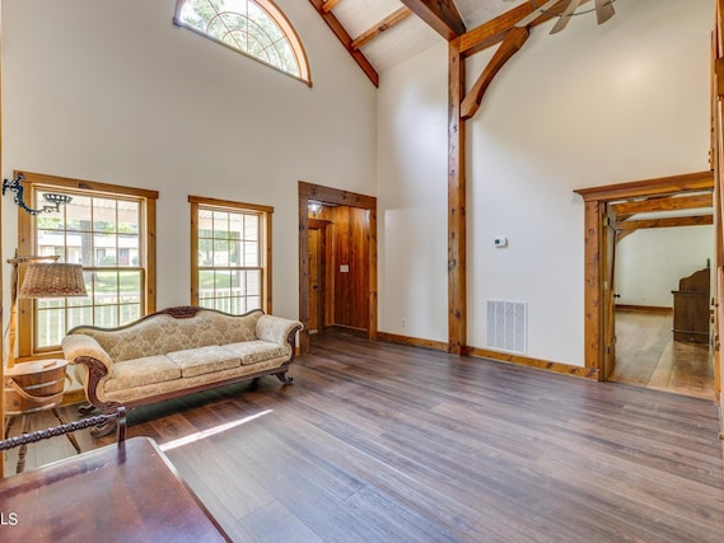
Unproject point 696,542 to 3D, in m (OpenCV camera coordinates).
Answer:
(1.58, 1.28, 1.72)

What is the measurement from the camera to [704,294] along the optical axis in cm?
609

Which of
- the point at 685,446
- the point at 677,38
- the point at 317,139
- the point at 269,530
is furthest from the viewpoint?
the point at 317,139

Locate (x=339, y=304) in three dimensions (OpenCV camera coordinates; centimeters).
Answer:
(-48, 69, 746)

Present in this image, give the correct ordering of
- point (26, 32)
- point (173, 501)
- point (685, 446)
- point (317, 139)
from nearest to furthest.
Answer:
point (173, 501) < point (685, 446) < point (26, 32) < point (317, 139)

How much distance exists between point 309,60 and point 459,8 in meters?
2.24

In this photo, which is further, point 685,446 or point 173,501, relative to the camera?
point 685,446

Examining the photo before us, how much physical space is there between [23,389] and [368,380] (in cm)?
294

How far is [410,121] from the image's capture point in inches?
234

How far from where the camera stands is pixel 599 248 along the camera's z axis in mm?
4102

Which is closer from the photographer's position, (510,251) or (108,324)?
(108,324)

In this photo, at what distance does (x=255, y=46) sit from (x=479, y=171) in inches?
138

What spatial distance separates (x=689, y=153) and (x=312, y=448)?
450cm

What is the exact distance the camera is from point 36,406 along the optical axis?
2.28 meters

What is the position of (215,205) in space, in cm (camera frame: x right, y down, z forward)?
(-178, -80, 436)

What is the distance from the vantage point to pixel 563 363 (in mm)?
4424

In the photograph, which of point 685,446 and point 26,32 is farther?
point 26,32

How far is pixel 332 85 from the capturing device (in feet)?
18.7

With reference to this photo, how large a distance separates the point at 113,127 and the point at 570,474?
487cm

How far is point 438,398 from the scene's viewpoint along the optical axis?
3.58 meters

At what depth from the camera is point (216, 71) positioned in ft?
14.4

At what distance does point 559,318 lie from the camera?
4.47 metres

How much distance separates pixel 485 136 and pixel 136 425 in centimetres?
527
